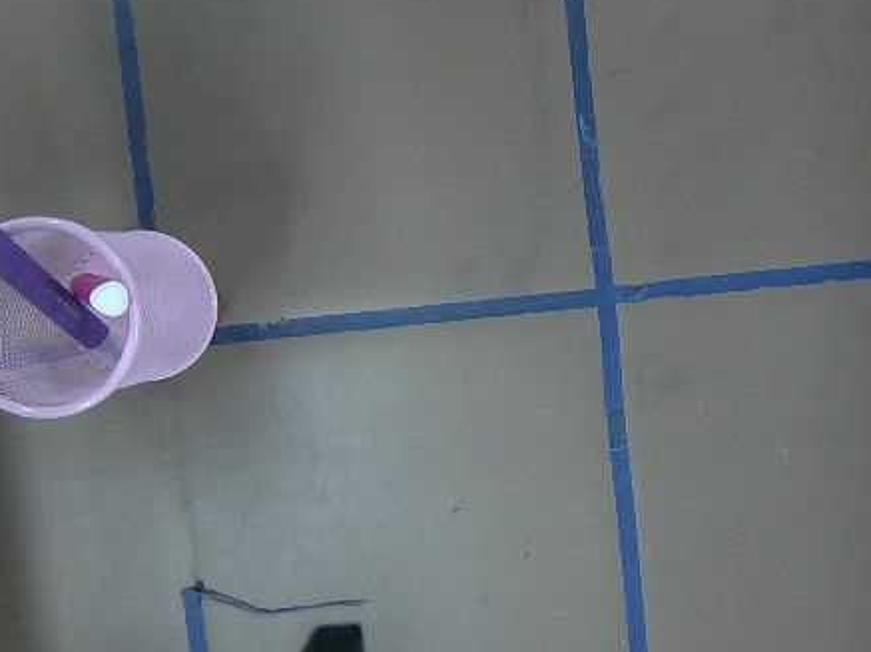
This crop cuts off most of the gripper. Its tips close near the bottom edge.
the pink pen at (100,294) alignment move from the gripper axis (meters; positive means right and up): (-0.209, 0.037)
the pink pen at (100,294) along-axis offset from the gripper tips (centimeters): 23.0
